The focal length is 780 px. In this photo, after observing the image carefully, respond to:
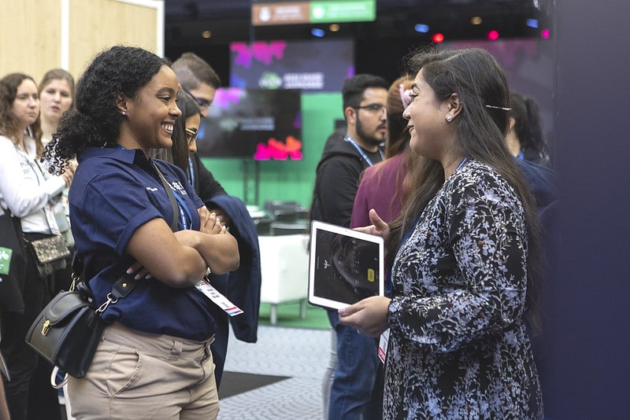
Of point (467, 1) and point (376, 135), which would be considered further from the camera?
point (467, 1)

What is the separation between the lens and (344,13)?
44.8 ft

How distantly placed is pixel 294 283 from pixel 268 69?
8330 millimetres

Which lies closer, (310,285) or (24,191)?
(310,285)

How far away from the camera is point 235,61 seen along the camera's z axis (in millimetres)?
15672

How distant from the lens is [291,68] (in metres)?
15.2

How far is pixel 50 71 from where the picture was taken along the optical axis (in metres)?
4.57

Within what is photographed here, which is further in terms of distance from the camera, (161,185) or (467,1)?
(467,1)

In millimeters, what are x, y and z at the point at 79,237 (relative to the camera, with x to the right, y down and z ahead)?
(-611, 71, 2031)

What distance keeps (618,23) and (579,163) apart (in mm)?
203

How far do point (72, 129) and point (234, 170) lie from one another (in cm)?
1334

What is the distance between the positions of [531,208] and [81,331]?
3.78 feet

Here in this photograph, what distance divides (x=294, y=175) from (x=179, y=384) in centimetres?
1289

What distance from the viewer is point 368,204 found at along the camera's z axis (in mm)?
3188

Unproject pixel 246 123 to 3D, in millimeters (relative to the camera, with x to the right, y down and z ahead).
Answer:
(-1291, -1630, 14648)

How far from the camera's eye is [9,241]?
12.0ft

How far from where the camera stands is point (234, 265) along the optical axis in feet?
7.32

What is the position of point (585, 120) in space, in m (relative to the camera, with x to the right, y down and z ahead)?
(0.38, -0.13, 1.11)

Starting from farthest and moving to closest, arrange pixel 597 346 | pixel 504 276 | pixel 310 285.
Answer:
pixel 310 285 > pixel 504 276 > pixel 597 346

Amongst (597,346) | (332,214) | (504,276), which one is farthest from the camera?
(332,214)

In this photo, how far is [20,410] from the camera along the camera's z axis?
11.7 feet

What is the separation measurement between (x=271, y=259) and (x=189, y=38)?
11651 mm

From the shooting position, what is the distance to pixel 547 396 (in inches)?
47.3
